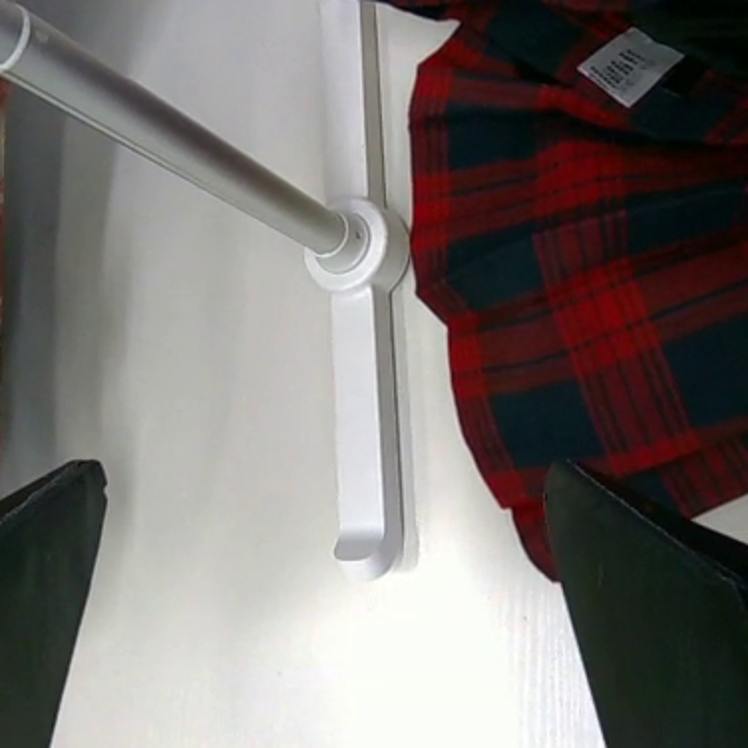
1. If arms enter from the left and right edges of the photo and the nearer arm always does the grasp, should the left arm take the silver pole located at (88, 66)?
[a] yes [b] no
[a] yes
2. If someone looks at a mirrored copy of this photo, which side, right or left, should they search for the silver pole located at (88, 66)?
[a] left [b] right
[b] right
